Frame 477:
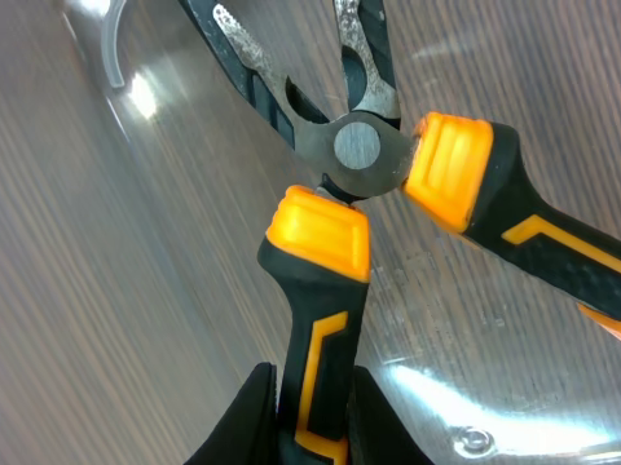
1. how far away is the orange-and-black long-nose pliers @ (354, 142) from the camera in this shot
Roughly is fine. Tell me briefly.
Maybe 3 in.
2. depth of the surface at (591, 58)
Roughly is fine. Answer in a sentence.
The depth is 4 in.
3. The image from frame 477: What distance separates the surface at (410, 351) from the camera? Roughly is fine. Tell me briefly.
Depth: 6 in.
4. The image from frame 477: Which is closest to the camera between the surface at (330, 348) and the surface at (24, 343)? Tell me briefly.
the surface at (330, 348)
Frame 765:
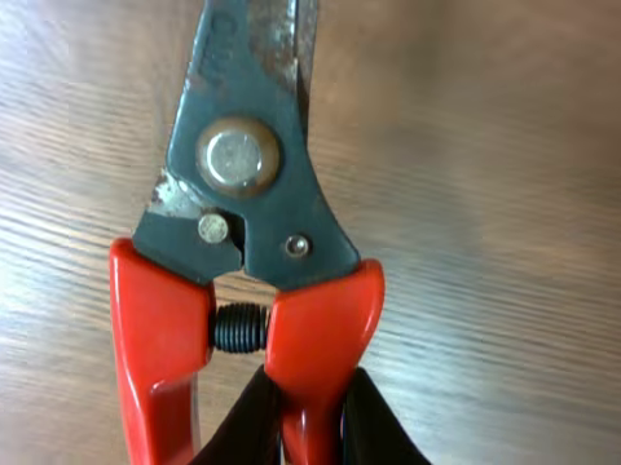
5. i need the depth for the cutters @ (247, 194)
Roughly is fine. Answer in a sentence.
The cutters @ (247, 194) sit about 3 in away.
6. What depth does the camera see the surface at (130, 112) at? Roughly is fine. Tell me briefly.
5 in from the camera.
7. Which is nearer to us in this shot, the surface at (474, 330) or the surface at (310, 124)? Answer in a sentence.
That would be the surface at (310, 124).
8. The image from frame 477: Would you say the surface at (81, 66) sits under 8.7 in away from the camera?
Yes.
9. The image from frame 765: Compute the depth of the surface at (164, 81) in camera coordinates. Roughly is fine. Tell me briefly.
5 in or so.
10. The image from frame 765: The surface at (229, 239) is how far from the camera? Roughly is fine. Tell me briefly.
Approximately 3 in.
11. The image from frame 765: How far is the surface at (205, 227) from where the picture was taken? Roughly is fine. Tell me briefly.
3 in from the camera.
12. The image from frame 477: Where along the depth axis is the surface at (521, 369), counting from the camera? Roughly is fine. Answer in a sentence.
I'd estimate 6 in.
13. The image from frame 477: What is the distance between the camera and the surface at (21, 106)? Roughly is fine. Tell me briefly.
Around 6 in.
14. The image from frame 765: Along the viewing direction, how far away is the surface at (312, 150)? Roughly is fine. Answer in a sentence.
It's roughly 5 in from the lens.
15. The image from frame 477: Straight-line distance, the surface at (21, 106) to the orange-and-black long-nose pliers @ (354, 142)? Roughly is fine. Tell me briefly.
Straight line: 6 in.
